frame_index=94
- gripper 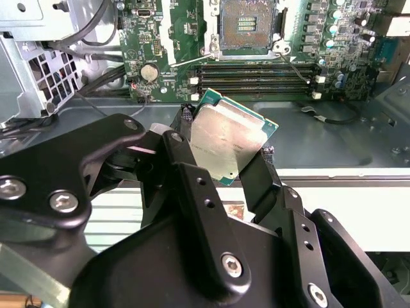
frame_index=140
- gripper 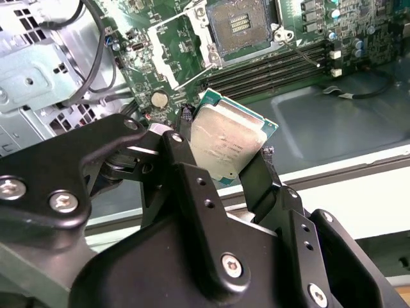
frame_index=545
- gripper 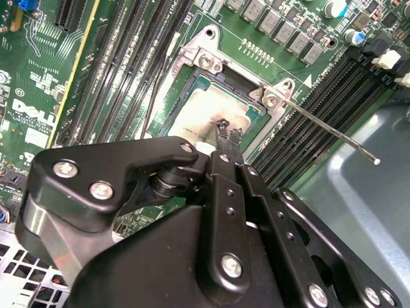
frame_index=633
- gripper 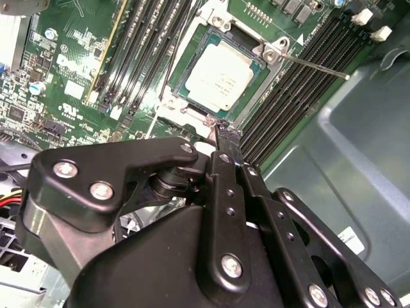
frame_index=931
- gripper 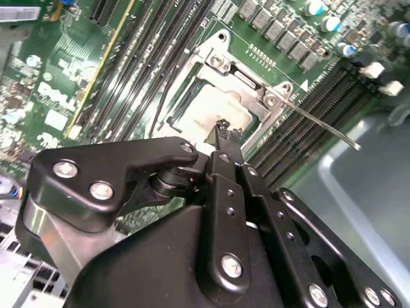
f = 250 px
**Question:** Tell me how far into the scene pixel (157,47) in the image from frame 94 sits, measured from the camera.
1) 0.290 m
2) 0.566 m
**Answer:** 1

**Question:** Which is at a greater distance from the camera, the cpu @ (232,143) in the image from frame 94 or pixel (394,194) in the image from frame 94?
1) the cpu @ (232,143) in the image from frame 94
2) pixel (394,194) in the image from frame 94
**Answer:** 2

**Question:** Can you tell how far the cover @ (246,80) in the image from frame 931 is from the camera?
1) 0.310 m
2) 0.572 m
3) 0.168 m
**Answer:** 3

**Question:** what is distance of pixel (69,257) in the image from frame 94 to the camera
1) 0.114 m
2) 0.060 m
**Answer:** 2

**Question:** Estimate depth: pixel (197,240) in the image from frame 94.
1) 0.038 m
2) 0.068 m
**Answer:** 2

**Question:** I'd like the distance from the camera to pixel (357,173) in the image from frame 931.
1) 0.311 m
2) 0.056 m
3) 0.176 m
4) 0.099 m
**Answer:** 3

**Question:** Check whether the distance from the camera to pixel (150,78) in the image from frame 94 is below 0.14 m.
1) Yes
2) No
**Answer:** 2

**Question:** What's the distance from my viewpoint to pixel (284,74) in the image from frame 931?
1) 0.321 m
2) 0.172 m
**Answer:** 2

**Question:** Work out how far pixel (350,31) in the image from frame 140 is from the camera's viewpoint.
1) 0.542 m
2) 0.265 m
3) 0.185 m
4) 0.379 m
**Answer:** 2

